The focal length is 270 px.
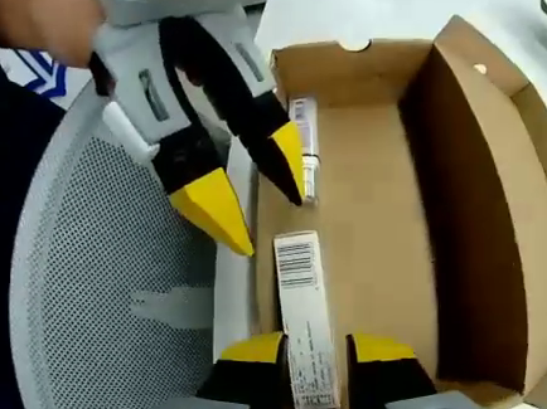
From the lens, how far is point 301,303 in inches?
5.89

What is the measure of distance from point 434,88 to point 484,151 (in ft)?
0.306

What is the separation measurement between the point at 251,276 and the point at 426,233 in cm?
15.9

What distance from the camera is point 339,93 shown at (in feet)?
0.841

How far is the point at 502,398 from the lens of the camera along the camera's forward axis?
7.6 cm

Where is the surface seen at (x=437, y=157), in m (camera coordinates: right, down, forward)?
(0.148, -0.045, 0.207)

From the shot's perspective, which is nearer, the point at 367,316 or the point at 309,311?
the point at 309,311

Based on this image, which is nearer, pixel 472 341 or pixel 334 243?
pixel 472 341

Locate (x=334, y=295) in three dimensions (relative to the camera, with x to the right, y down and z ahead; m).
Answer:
(0.049, 0.074, 0.204)

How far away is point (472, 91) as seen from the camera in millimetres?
159

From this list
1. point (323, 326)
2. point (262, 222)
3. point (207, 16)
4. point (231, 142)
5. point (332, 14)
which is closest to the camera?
point (207, 16)

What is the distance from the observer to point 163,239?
9.47 inches

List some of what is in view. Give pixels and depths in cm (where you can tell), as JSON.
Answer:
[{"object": "mesh chair", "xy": [111, 298]}, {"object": "box", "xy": [414, 210], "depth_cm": 21.2}, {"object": "white barcode label", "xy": [304, 317], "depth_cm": 14.6}]

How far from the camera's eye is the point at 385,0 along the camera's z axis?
14.39 inches

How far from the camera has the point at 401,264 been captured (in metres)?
0.198

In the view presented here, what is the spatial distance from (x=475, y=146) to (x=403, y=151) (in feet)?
0.304

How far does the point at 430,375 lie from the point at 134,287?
26.4 centimetres

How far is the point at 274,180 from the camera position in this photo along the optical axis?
15.9 centimetres
